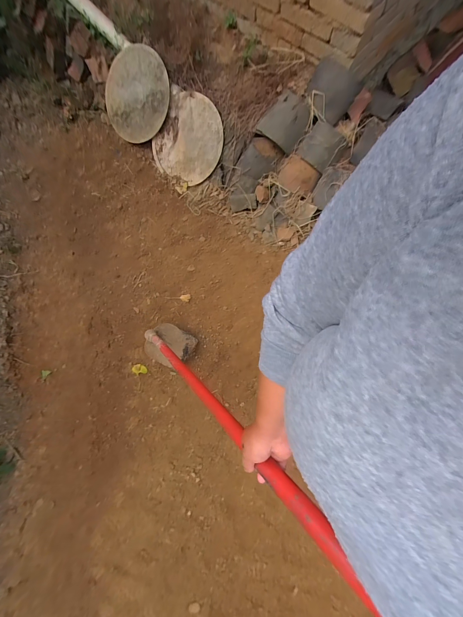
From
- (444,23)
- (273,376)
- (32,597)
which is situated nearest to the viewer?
(273,376)

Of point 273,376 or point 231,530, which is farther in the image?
point 231,530

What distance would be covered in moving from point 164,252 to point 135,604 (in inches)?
55.74

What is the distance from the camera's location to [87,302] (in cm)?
124.0

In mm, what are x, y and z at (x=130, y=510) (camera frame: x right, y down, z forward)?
(-413, 825, 1040)

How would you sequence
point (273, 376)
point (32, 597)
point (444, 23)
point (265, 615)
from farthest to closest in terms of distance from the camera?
point (444, 23)
point (32, 597)
point (265, 615)
point (273, 376)

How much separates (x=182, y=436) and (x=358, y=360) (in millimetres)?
1090

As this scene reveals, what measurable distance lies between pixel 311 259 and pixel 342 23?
3.870 ft

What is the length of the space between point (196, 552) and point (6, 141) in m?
2.196

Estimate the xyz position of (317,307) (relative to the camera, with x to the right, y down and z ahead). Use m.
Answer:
(0.082, -0.001, 0.244)

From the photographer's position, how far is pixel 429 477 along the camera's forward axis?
5.08 inches

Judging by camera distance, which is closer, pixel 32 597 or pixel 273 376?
pixel 273 376

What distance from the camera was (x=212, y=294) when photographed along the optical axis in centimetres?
116.7

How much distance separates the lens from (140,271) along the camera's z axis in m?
1.205

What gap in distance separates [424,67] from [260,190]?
96.1cm

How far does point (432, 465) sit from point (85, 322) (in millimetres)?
1364

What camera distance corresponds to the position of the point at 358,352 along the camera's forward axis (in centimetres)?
15.4

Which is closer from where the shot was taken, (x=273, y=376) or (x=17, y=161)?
(x=273, y=376)

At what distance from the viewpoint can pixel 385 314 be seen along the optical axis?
0.139 m

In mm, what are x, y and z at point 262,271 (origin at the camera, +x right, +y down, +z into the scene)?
(146, -172, 1189)

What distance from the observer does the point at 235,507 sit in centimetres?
104.5

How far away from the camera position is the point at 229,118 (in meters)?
1.109

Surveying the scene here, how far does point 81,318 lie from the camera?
123.4 centimetres
